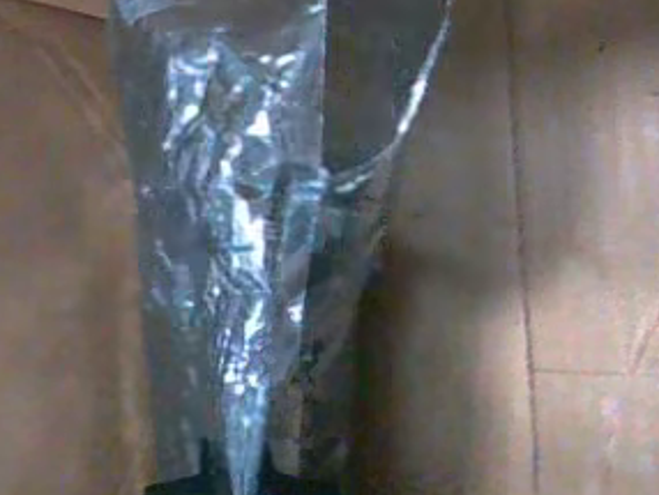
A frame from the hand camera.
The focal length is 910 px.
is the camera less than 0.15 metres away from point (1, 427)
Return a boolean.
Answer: False
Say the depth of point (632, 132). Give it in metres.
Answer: About 0.232 metres.
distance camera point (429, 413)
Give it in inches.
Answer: About 10.4 inches.
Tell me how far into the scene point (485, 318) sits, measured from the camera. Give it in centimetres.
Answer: About 25.5 centimetres.
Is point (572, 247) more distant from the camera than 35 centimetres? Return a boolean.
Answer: False
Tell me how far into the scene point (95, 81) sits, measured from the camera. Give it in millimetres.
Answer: About 286 millimetres.
